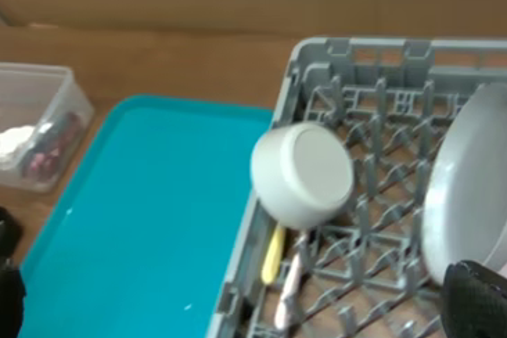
For a 3 inches opening, is the white cup narrow enough? (Y/N)
Answer:
N
I want to know how far the white cup is from the camera. [inches] Reply in plain English.
Answer:
The white cup sits 18 inches from the camera.
